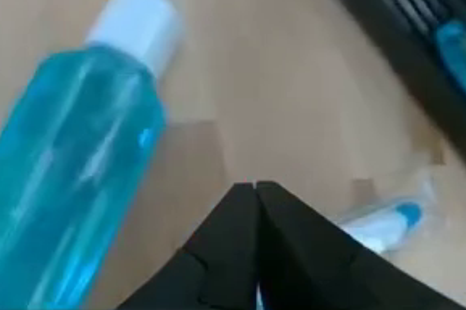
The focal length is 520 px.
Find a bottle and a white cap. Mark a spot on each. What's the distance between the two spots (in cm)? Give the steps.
Bottle: at (23, 244), depth: about 11.4 cm
White cap: at (137, 26), depth: about 13.8 cm
Difference across the image: about 5.6 cm
Depth difference = 13.8 - 11.4 = 2.4 cm
Straight-line distance = sqrt(difference across the image^2 + depth difference^2) = sqrt(5.6^2 + 2.4^2) = 6.1 cm
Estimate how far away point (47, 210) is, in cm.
11.7
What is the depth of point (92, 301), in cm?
13.4
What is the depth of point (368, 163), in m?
0.178
